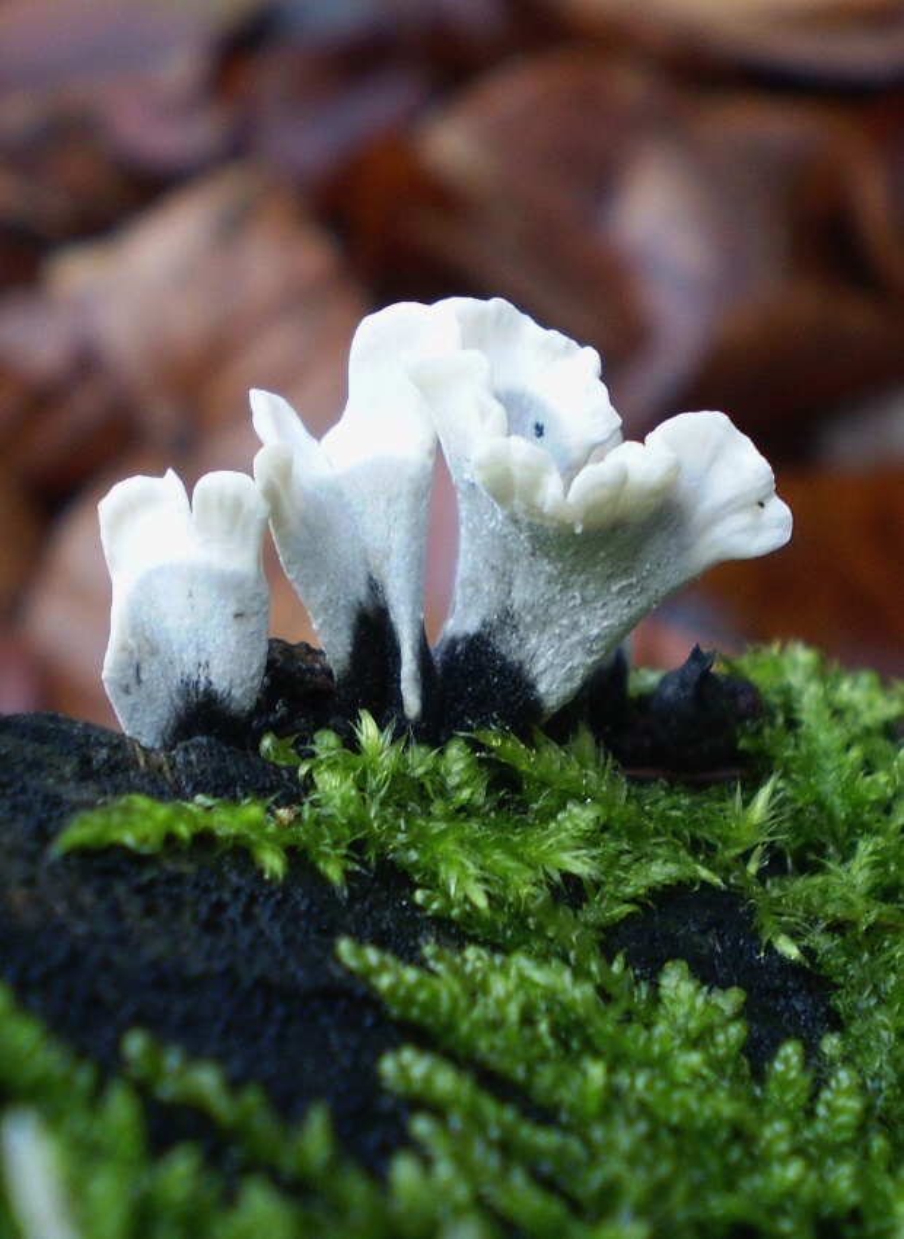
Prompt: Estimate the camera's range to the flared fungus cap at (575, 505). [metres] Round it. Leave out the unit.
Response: 0.09

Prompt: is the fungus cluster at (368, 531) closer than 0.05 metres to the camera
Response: No.

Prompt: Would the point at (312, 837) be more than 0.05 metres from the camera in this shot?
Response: Yes.

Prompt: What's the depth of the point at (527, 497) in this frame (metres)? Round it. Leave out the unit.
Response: 0.09

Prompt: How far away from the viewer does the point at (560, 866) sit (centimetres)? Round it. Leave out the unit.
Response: 10

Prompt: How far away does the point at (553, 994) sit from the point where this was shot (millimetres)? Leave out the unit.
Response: 88

